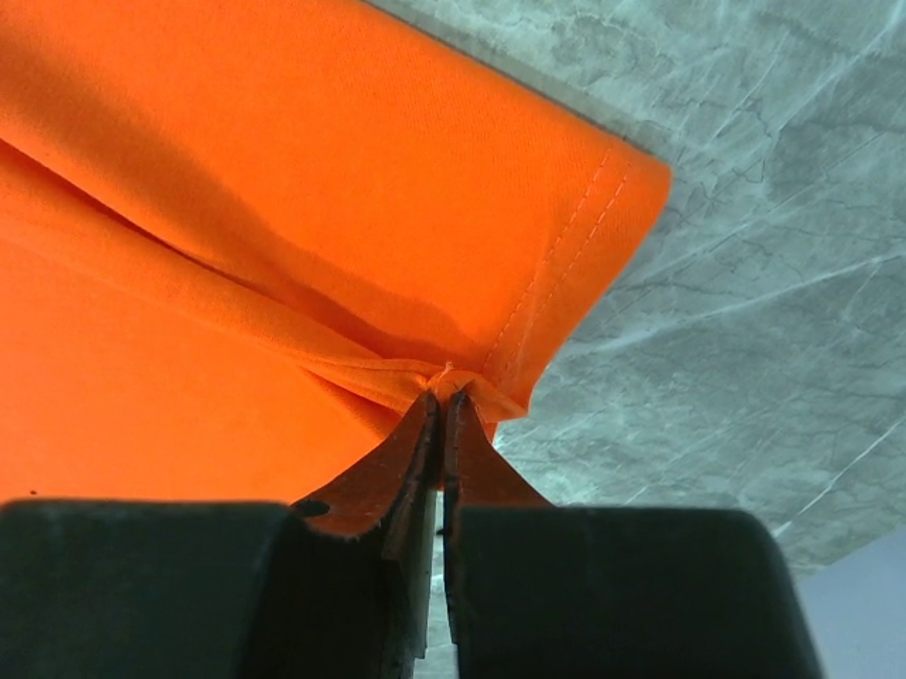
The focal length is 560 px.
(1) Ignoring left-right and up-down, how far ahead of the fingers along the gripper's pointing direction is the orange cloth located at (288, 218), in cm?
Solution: 4.0 cm
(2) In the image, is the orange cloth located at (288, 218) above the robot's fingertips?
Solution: yes
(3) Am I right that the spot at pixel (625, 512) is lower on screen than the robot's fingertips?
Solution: yes
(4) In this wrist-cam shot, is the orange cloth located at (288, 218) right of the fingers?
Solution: no
